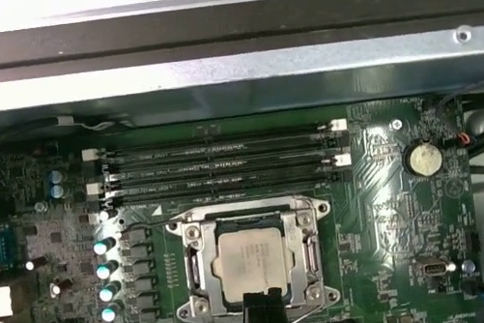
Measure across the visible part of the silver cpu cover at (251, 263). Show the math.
Physical size ~ 8.2 cm
Edge pixels: (186, 270), (320, 256)
Apparent size = sqrt((320 - 186)**2 + (270 - 256)**2) = 135 px
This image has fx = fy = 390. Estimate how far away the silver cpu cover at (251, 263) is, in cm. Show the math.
Distance = focal length * physical size / apparent size = 390 * 8.2 / 135 = 23.7 cm
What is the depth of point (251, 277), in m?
0.23
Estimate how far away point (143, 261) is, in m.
0.23
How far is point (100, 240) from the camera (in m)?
0.24
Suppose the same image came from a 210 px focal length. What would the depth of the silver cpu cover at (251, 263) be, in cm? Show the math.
Distance = focal length * physical size / apparent size = 210 * 8.2 / 135 = 12.8 cm
